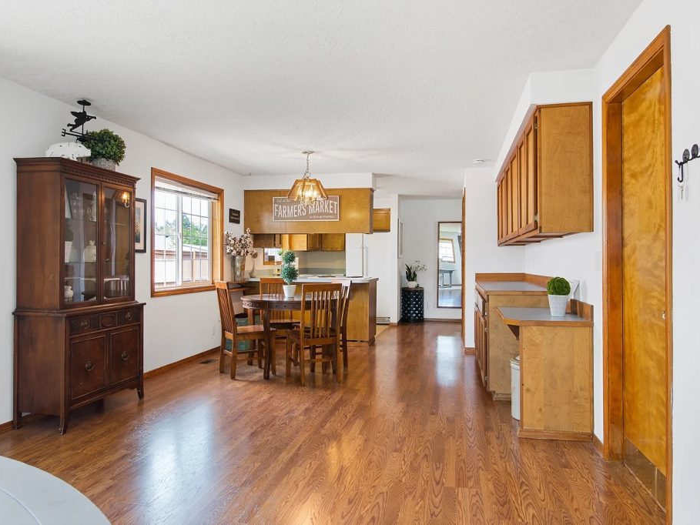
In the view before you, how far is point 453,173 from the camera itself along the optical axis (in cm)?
690

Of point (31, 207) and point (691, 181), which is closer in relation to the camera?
point (691, 181)

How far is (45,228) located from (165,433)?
1693mm

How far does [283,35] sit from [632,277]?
2.42 m

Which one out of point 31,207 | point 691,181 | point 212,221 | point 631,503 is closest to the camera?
point 691,181

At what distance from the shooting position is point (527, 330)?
130 inches

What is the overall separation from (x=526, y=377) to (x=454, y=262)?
6604mm

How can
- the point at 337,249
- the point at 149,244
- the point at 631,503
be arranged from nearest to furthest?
the point at 631,503, the point at 149,244, the point at 337,249

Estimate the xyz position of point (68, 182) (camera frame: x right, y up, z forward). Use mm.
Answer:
(-2041, 577, 3516)

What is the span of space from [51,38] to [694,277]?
137 inches

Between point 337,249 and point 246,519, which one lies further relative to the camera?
point 337,249

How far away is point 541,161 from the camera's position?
3.29 meters

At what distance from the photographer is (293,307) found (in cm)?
479

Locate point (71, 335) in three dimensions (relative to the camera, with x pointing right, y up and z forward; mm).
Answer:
(-1987, -519, 3460)

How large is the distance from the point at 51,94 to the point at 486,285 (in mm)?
4334

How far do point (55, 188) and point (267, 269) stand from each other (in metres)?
4.30

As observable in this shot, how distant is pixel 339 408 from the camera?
3.96 metres

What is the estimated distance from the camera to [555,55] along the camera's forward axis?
3.07 meters

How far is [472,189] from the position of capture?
6.60 m

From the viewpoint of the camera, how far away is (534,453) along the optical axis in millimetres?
3031

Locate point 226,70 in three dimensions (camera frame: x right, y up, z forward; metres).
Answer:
(-0.84, 1.30, 3.29)

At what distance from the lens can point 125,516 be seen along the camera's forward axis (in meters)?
2.25

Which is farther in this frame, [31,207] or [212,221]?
[212,221]
